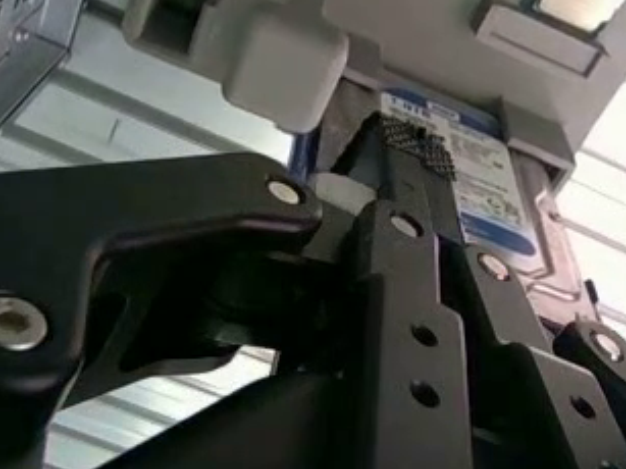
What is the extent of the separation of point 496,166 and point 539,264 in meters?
0.06

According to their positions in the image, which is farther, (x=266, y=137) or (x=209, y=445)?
(x=266, y=137)

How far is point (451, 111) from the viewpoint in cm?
35.1

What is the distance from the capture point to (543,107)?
1.212ft

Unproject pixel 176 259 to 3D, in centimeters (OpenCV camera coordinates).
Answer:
(-1.6, 0.3, 9.8)

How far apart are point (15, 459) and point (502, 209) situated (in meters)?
0.24

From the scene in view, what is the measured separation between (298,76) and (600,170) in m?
0.23

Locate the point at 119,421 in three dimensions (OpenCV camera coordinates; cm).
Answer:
(-12.0, 11.6, 51.3)

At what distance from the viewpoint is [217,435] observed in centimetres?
7.7

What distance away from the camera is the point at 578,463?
3.23 inches

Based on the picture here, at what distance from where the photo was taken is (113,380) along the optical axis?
0.10m

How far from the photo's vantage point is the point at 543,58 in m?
0.35

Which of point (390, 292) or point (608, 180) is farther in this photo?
point (608, 180)

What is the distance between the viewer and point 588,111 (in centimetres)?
36.9

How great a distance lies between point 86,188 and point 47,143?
0.34m

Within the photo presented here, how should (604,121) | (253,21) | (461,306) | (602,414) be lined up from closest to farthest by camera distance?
(602,414)
(461,306)
(253,21)
(604,121)

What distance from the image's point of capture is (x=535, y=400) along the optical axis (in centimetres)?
9.2

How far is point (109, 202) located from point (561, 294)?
0.20 m

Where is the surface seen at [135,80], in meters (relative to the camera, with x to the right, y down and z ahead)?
(-0.084, -0.073, 0.386)

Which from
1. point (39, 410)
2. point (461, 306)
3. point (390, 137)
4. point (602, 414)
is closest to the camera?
point (39, 410)

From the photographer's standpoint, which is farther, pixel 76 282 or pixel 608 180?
pixel 608 180

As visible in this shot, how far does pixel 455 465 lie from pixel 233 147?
338 mm

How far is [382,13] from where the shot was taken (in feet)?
1.15
